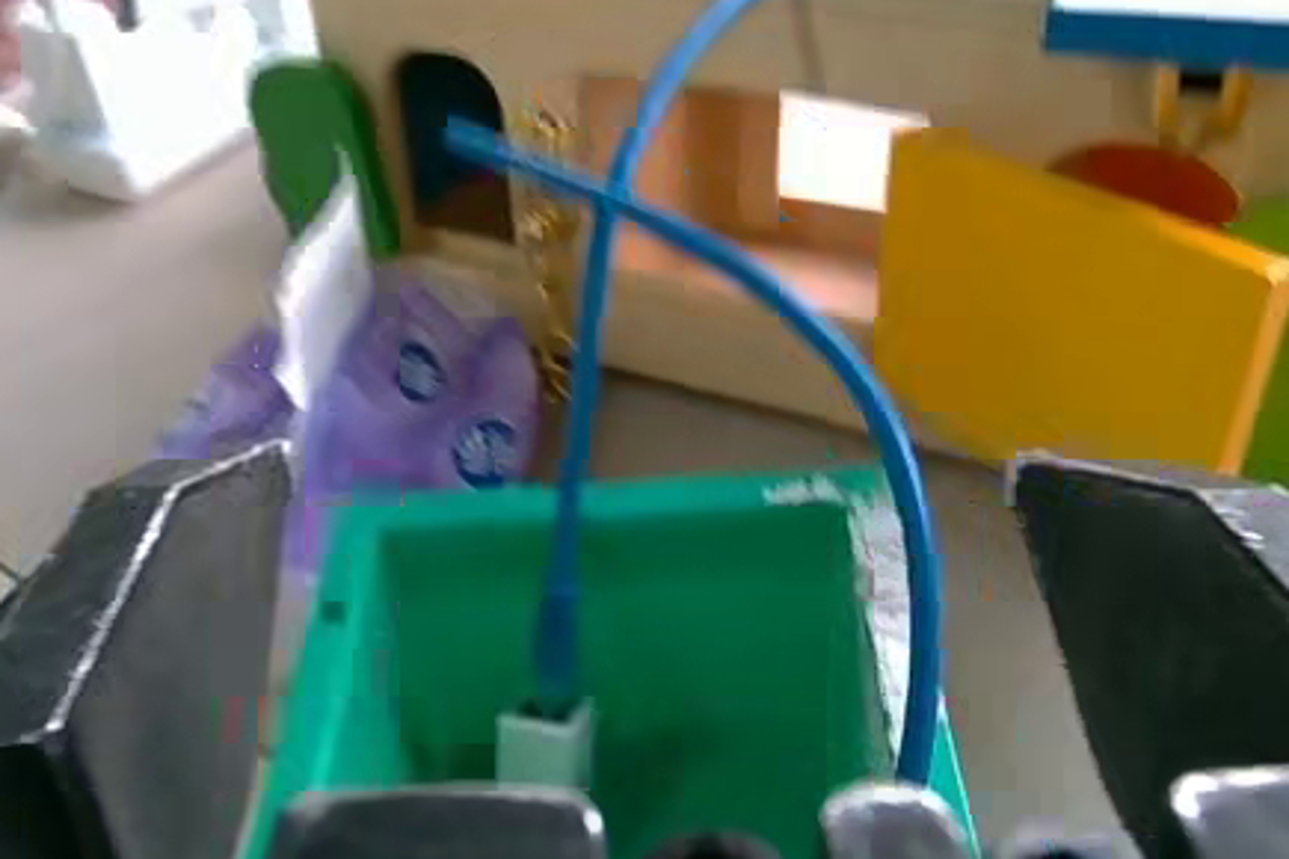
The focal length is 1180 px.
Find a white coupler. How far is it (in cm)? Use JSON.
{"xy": [546, 744], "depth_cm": 22.4}
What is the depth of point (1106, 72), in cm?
27.0
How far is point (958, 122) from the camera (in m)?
0.29
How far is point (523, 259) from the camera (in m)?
0.40
